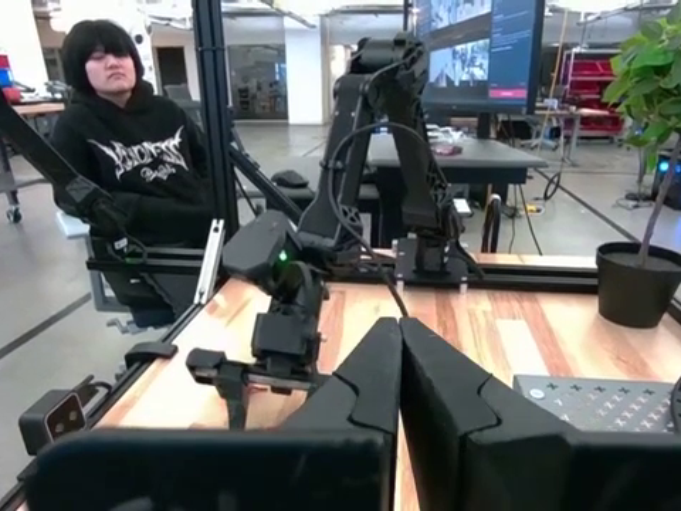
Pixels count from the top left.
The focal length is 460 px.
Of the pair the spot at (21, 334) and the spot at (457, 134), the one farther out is the spot at (21, 334).
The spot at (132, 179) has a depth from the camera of 1.3 metres.
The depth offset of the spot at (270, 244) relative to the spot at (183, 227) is -1.0 metres.
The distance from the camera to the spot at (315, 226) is 0.5 metres.
